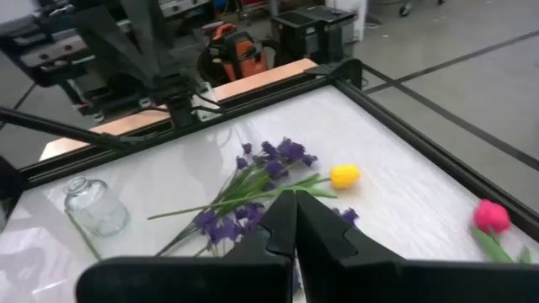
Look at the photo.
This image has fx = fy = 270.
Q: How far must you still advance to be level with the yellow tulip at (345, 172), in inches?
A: 11.0 in
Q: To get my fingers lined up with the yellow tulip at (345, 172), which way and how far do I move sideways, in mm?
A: right 102 mm
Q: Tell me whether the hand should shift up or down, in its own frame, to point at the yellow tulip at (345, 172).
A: down
